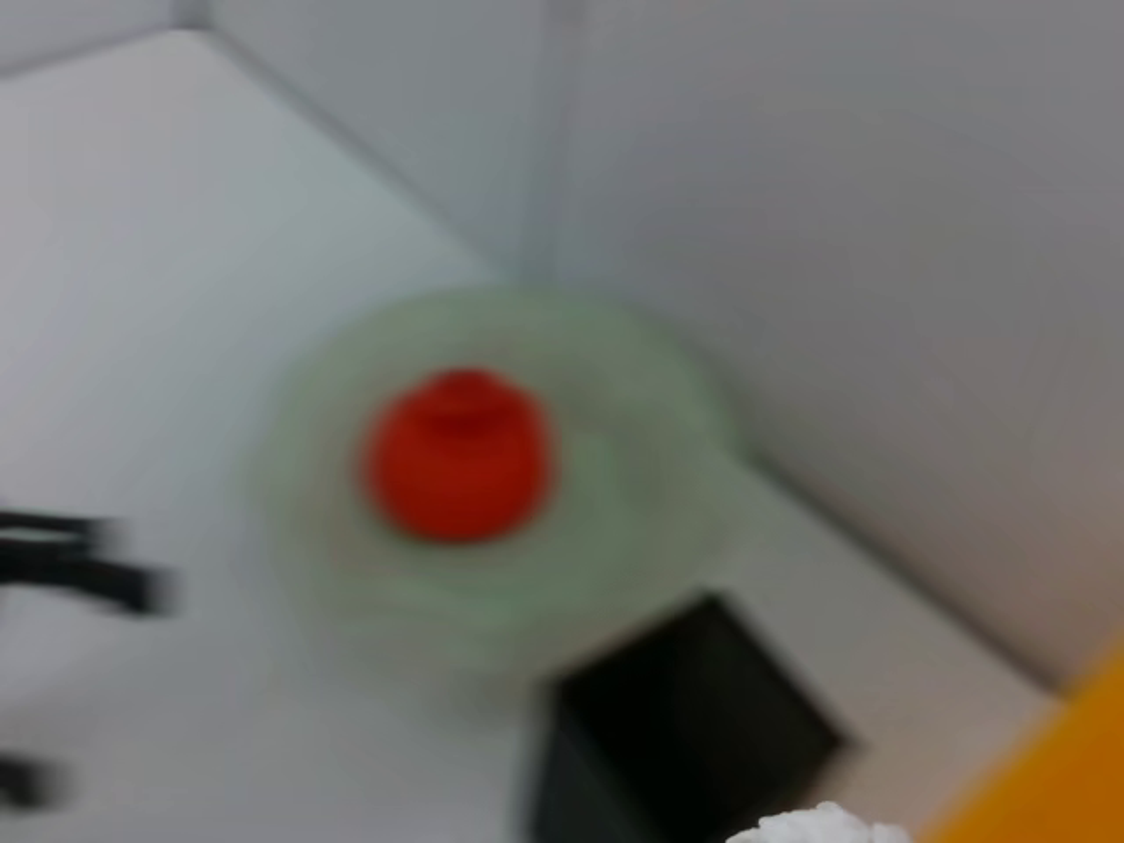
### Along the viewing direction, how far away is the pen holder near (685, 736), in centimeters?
40.5 cm.

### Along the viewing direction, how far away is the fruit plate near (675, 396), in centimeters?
52.7 cm.

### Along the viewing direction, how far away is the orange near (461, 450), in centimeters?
47.1 cm.

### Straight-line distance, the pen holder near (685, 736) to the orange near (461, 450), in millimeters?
156 mm.

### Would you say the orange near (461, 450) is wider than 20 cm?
No.

